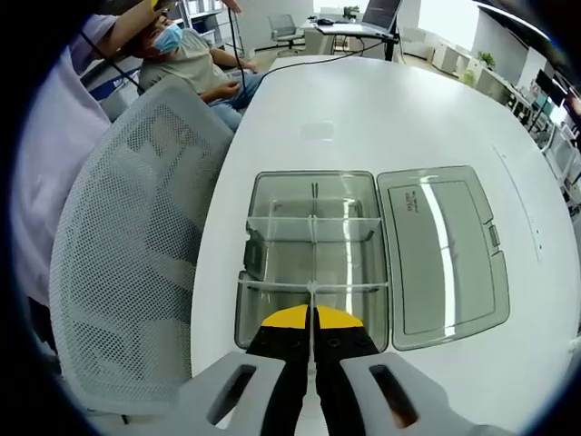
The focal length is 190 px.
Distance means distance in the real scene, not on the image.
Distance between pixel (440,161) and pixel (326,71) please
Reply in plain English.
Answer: Roughly 388 mm in a straight line.
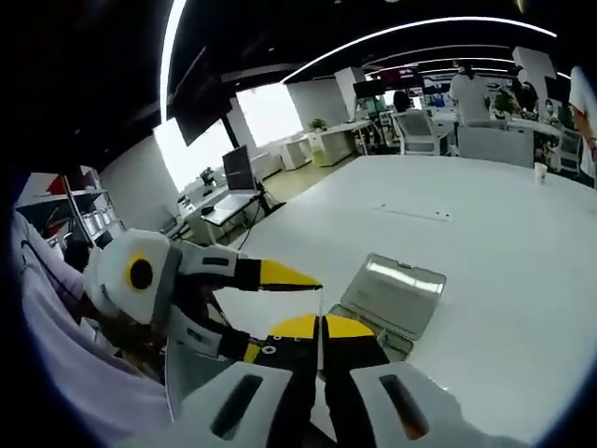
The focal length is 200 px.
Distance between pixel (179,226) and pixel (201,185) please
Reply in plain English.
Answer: Roughly 1179 mm in a straight line.
